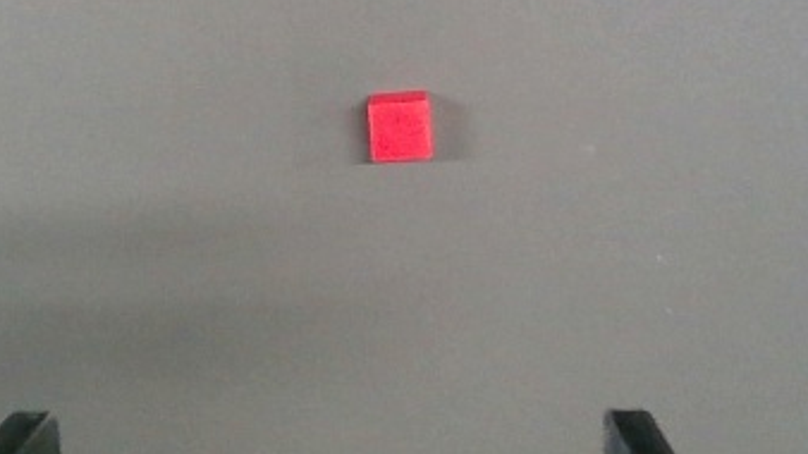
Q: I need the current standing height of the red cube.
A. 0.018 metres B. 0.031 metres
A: B
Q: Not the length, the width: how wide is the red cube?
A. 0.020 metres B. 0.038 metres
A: B
